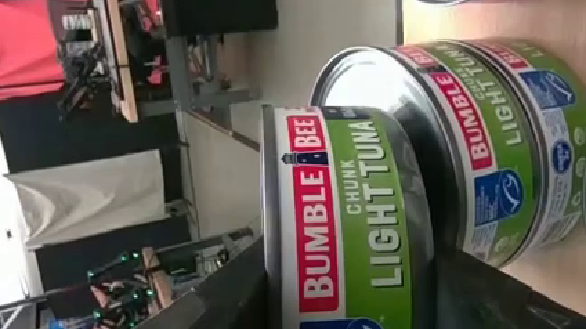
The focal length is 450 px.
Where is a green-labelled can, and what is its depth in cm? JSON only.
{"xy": [550, 89], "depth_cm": 13.5}
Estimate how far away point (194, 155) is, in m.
4.759
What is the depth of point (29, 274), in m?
4.411
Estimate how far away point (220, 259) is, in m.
3.509
